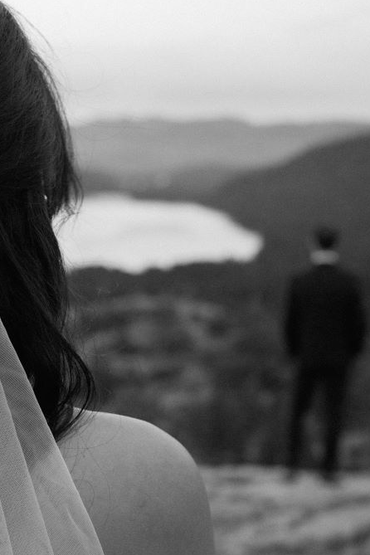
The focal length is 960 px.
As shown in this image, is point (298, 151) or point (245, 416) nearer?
point (245, 416)

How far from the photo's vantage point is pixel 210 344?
2368 cm

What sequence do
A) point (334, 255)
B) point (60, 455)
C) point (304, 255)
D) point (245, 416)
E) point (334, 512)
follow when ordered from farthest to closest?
point (304, 255)
point (245, 416)
point (334, 255)
point (334, 512)
point (60, 455)

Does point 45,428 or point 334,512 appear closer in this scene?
point 45,428

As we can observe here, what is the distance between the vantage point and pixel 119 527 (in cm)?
94

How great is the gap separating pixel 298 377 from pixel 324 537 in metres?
2.11

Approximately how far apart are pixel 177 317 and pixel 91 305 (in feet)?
80.5

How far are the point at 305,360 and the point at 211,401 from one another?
32.2 feet

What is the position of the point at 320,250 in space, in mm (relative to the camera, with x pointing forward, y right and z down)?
(6800, 954, -190)

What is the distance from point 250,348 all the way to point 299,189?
2121 cm

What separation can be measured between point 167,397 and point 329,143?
3713 cm

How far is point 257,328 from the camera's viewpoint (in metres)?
24.4

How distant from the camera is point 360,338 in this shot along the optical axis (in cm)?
676

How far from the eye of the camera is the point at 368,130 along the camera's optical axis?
57.5 meters

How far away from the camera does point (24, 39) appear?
0.98 meters

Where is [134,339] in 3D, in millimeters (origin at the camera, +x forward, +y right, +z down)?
(23484, -1225, 1520)

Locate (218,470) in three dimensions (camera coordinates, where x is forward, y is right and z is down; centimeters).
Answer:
(715, 25, 145)

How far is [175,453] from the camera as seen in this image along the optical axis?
97cm

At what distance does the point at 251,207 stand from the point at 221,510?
2878 centimetres

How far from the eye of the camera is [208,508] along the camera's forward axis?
3.27 ft

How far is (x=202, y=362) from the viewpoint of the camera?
858 inches

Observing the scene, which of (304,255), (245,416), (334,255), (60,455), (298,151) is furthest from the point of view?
(298,151)

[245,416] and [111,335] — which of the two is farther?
[111,335]
